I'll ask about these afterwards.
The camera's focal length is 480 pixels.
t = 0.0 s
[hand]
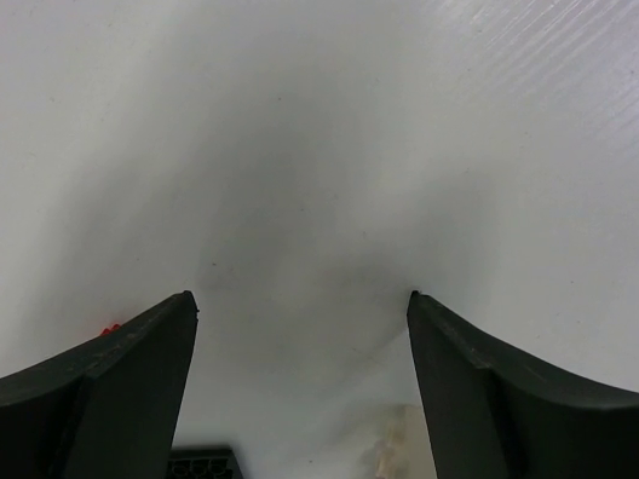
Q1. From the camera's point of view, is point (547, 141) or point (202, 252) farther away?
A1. point (202, 252)

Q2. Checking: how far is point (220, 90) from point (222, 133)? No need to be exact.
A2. 1 cm

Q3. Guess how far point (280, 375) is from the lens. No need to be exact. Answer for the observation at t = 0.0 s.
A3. 17 cm

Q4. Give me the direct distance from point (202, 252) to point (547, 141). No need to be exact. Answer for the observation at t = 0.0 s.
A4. 10 cm

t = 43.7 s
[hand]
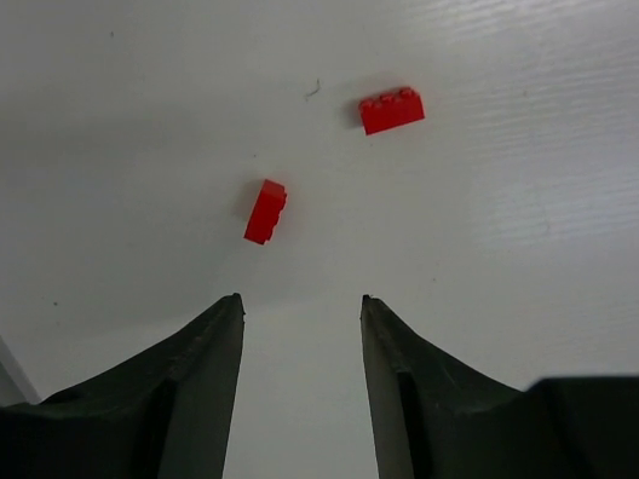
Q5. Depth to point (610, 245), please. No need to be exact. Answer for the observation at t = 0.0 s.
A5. 13 cm

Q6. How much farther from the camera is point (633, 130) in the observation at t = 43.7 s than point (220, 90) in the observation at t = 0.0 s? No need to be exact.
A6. 7 cm

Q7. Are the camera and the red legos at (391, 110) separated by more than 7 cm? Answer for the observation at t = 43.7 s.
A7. yep

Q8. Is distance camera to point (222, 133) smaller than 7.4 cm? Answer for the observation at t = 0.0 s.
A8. nope

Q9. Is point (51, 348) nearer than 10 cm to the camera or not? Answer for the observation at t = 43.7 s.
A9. nope

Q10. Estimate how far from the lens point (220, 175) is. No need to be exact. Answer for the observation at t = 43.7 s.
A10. 21 cm

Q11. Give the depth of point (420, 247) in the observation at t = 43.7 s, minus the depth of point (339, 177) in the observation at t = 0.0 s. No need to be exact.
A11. 9 cm

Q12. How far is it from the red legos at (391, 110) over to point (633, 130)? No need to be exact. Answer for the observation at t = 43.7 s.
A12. 11 cm

